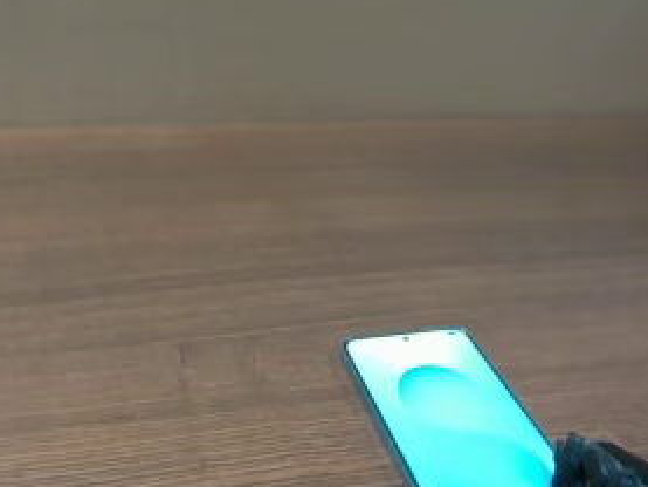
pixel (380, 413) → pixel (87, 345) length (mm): 146
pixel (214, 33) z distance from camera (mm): 590
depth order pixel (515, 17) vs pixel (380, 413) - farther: pixel (515, 17)
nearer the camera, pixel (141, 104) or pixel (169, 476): pixel (169, 476)
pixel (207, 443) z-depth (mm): 332
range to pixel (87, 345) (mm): 373
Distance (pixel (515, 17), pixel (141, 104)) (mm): 331
